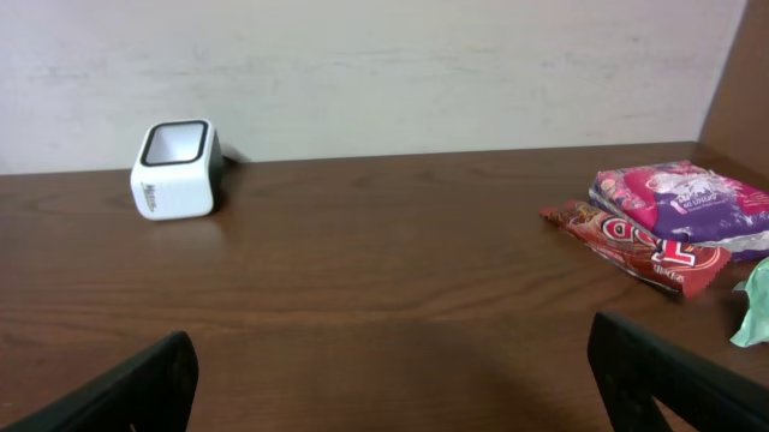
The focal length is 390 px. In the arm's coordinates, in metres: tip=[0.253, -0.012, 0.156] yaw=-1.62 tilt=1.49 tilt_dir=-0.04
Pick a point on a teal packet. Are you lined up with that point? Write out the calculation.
Teal packet: pixel (753, 287)
Going straight down, the gripper lands: below the image
Error right in the image ≈ 0.273 m
Error up in the image ≈ 0.161 m
Image right, in the arm's axes = (cos(yaw), sin(yaw)) = (cos(-1.62), sin(-1.62)) = (-0.049, -0.999)
Image up, in the arm's axes = (-sin(yaw), cos(yaw)) = (0.999, -0.049)
Move = error right × image right + error up × image up = 0.273 × (-0.049, -0.999) + 0.161 × (0.999, -0.049) = (0.147, -0.281) m
New position = tip + move = (0.253, -0.012) + (0.147, -0.281) = (0.400, -0.293) m
Distance to move = √(0.147² + (-0.281)²) = 0.317 m
Lined up (within 0.02 m)? 0.317 ≥ 0.02, so no
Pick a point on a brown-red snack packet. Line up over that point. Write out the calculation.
Brown-red snack packet: pixel (679, 265)
Going straight down, the gripper lands: below the image
Error right in the image ≈ 0.235 m
Error up in the image ≈ 0.186 m
Image right, in the arm's axes = (cos(yaw), sin(yaw)) = (cos(-1.62), sin(-1.62)) = (-0.049, -0.999)
Image up, in the arm's axes = (-sin(yaw), cos(yaw)) = (0.999, -0.049)
Move = error right × image right + error up × image up = 0.235 × (-0.049, -0.999) + 0.186 × (0.999, -0.049) = (0.174, -0.244) m
New position = tip + move = (0.253, -0.012) + (0.174, -0.244) = (0.427, -0.256) m
Distance to move = √(0.174² + (-0.244)²) = 0.300 m
Lined up before moving (within 0.02 m)? 0.300 ≥ 0.02, so no
